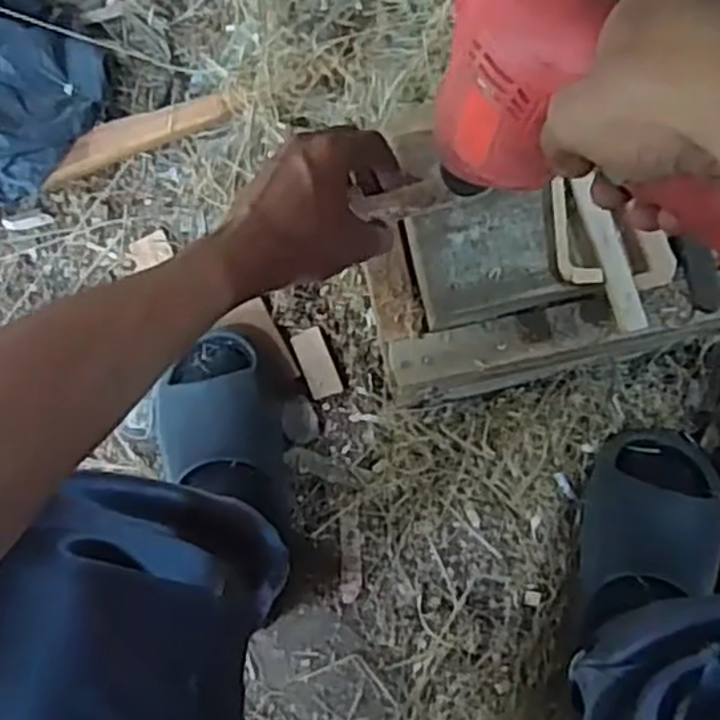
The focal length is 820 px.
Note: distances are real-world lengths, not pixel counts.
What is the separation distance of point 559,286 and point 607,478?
0.24 metres

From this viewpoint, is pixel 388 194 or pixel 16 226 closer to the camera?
pixel 388 194

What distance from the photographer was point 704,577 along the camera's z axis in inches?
25.92

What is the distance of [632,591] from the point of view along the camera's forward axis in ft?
2.12

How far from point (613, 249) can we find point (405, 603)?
37.1 centimetres

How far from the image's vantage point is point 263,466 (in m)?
0.69

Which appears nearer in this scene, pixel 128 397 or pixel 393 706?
pixel 128 397

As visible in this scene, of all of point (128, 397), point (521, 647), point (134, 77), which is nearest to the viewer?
point (128, 397)

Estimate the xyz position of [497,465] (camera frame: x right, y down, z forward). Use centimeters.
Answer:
(11.9, 9.3, 72.0)

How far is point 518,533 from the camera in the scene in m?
0.72

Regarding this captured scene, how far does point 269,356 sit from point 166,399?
0.326 feet

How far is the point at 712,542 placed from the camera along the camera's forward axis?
2.209ft

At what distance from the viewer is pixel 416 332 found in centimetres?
56.6

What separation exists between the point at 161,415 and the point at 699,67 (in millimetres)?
587

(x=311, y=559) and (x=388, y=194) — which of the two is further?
(x=311, y=559)

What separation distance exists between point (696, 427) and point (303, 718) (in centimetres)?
42.4

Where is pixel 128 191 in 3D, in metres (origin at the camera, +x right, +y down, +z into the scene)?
(-0.218, -0.156, 0.753)

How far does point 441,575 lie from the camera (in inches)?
28.30

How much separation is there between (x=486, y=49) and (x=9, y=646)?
0.28 metres

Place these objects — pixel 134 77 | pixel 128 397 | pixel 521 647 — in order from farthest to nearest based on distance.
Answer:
pixel 134 77 > pixel 521 647 > pixel 128 397

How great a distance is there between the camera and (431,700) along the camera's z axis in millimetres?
696

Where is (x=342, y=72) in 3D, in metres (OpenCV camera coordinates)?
(-0.016, -0.241, 0.687)

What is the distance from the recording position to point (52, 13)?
0.76 metres
